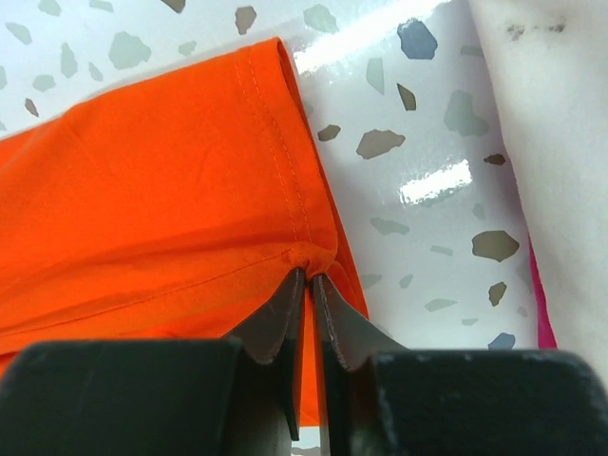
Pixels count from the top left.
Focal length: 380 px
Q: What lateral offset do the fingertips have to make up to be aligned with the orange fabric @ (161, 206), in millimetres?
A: 71 millimetres left
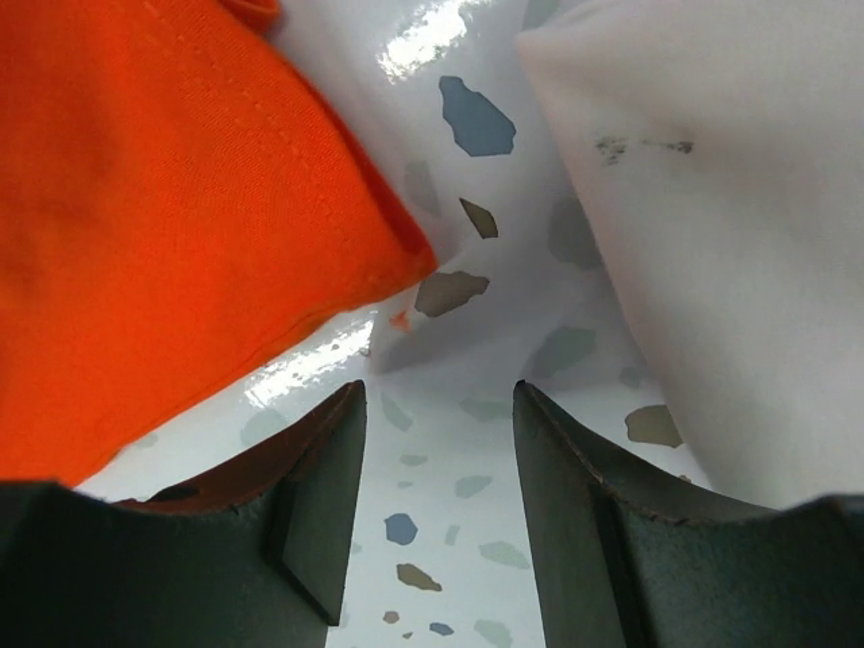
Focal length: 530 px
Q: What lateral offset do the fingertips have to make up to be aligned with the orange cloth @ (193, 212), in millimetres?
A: 64 millimetres left
